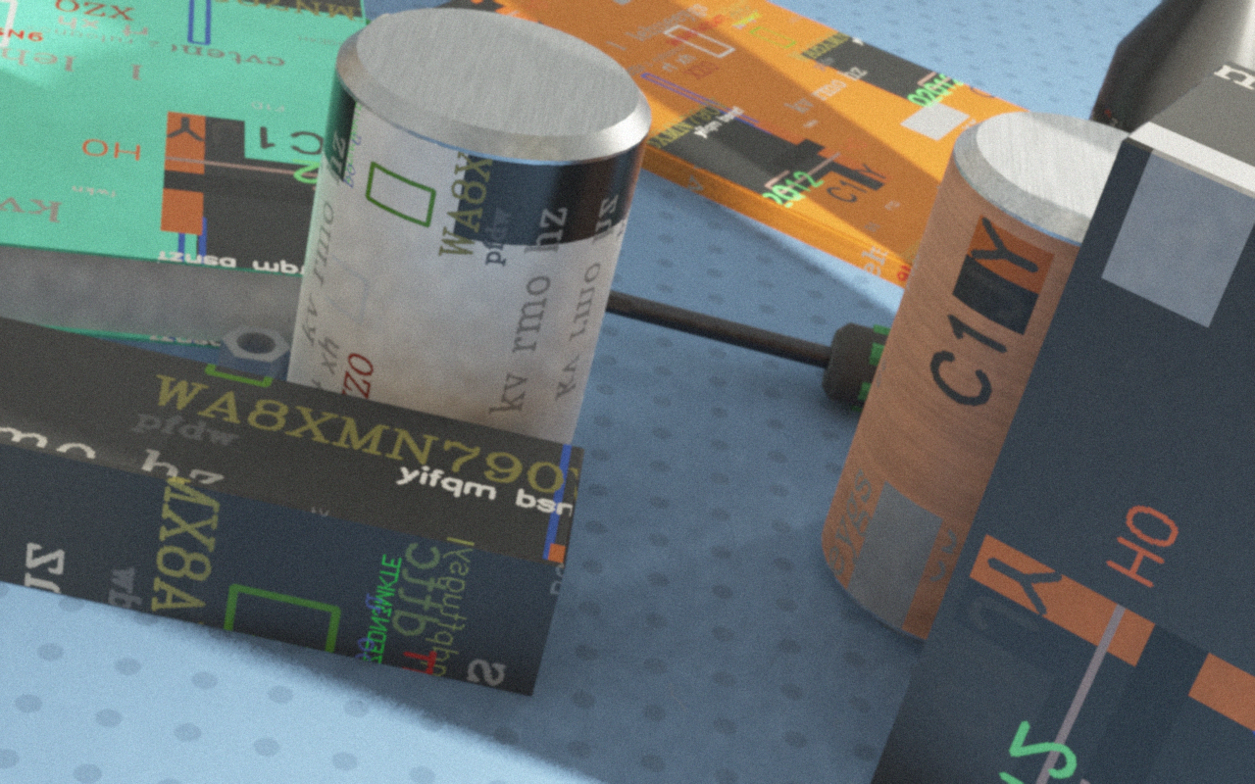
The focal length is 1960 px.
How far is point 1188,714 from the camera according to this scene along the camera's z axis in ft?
1.263

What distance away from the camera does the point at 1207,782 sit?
1.273 feet

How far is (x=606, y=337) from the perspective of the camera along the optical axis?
0.580m

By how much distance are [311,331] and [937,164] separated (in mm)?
320

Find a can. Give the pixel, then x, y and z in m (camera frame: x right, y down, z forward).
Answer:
[468,219], at (-0.035, -0.038, 0.432)

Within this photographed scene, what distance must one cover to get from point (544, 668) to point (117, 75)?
25.4 centimetres

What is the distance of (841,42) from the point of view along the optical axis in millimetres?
799

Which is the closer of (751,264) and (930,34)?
(751,264)

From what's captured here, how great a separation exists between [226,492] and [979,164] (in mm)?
181

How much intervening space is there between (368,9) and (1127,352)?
447 mm

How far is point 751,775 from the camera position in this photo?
0.435 metres

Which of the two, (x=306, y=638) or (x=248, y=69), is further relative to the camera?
(x=248, y=69)

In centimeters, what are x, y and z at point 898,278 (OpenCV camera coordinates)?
(9.0, -3.7, 64.8)

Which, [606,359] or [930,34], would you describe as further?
[930,34]

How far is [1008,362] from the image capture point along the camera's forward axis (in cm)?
44.2

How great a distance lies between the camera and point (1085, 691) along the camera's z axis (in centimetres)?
39.6

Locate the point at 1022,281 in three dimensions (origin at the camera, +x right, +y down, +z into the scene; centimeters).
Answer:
(8.7, -2.4, 43.2)

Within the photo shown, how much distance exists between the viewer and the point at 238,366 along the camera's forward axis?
1.689ft
